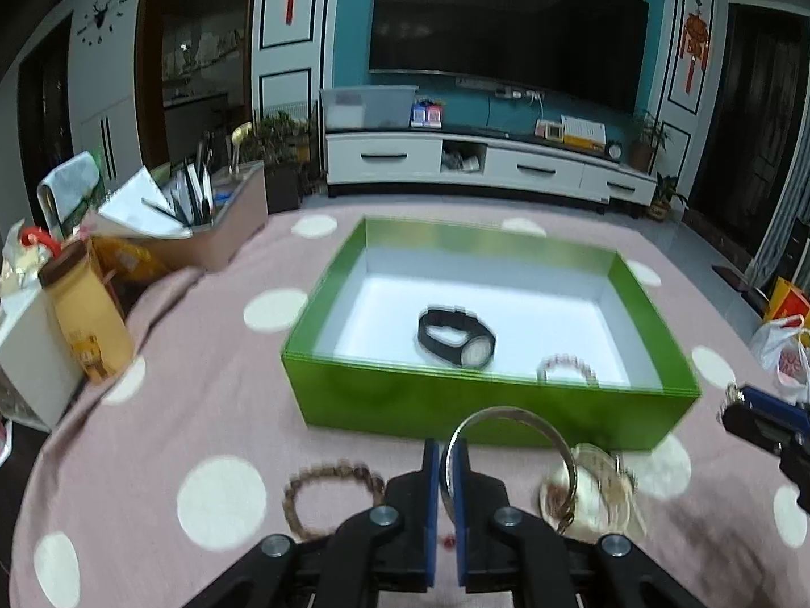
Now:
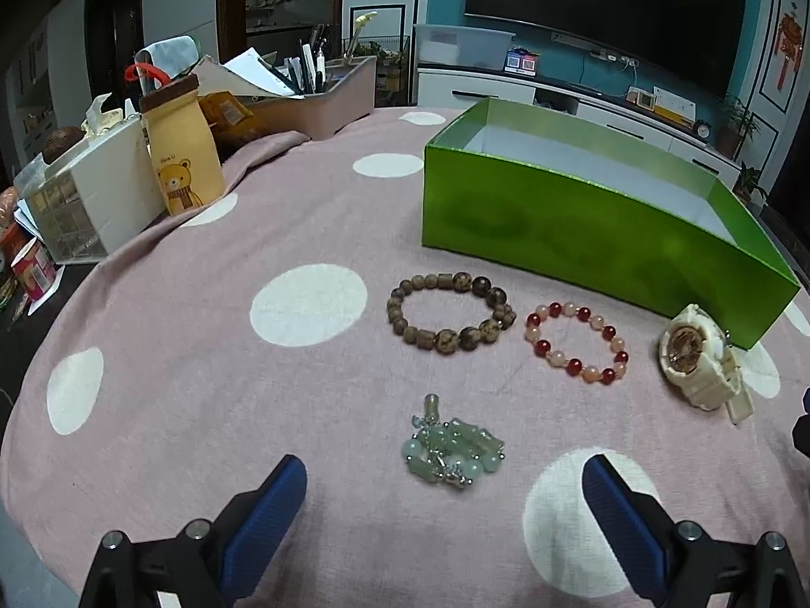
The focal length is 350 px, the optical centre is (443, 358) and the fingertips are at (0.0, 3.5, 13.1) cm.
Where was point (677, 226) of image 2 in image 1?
[549, 387]
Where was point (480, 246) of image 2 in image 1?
[357, 425]
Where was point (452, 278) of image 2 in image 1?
[334, 469]
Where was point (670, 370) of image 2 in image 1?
[551, 519]
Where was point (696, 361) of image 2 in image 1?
[572, 515]
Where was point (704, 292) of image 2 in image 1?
[593, 420]
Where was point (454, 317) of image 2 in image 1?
[340, 509]
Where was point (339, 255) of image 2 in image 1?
[237, 443]
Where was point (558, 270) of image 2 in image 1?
[435, 433]
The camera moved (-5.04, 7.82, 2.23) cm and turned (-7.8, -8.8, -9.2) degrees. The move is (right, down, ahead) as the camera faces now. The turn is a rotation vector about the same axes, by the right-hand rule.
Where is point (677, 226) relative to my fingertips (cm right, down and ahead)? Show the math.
Same point in image 1: (549, 387)
Lens distortion: too large to triangulate
Estimated depth ≈ 15.9 cm
Right of the camera ≈ 13.6 cm
Down from the camera ≈ -7.7 cm
From the fingertips = (right, down, depth) − fingertips = (13.6, -7.7, 15.9) − (0.0, 3.5, 13.1) = (13.6, -11.2, 2.8) cm
Between the fingers? no
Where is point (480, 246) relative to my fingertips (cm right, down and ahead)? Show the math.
Same point in image 1: (357, 425)
Lens distortion: small
Corrected for the turn = (357, 425) rotated by (7.8, 8.8, 9.2) degrees = (408, 366)
Parallax in y = 366 − 246 = 120 px
Pixels from centre = 366 − 358 = 8 px
Depth = (focal length × move down − pixels from centre × move ahead) / parallax = (350 × 7.82 − 8 × 2.23) / 120 = (2737 − 17.84) / 120 = 2719.16 / 120 = 22.7 cm
Right of the camera ≈ 2.6 cm
Down from the camera ≈ -7.6 cm
From the fingertips = (right, down, depth) − fingertips = (2.6, -7.6, 22.7) − (0.0, 3.5, 13.1) = (2.6, -11.1, 9.6) cm
Between the fingers? no
